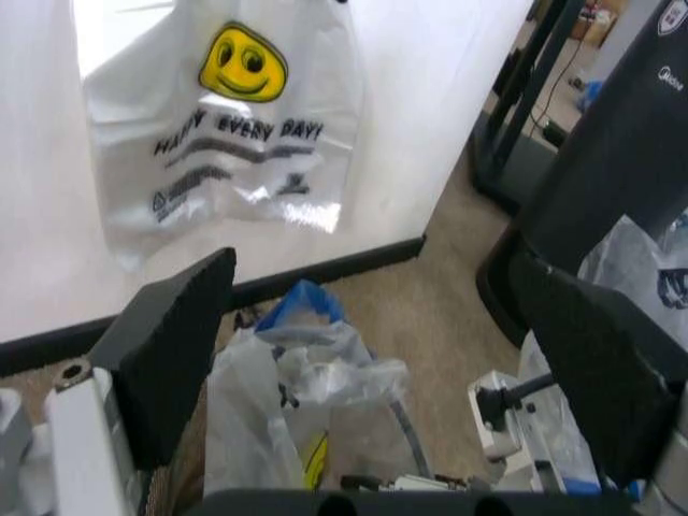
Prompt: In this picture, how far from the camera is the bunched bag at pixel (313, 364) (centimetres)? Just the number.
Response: 33.5

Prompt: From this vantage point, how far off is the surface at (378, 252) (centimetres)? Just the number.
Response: 78.7

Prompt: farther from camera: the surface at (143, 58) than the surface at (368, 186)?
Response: no

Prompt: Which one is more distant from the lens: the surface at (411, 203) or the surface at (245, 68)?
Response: surface at (411, 203)

